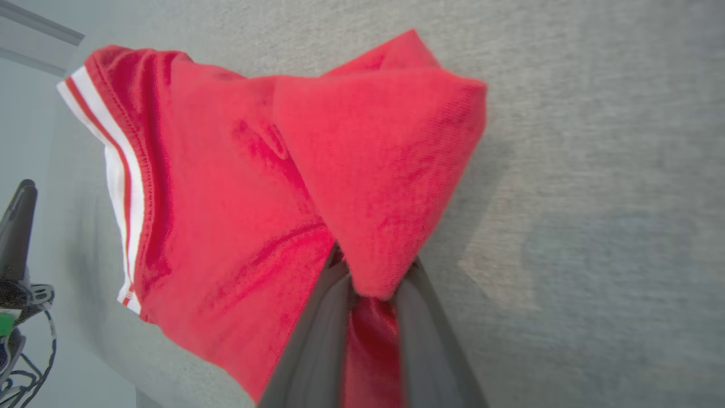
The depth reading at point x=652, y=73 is 8.1 cm.
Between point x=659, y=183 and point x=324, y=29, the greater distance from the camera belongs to point x=324, y=29.
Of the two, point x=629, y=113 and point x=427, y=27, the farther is point x=427, y=27.
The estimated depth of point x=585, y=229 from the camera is 8.7 cm.
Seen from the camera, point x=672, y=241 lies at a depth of 7.8 cm.
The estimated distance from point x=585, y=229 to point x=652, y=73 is 5.3 cm.
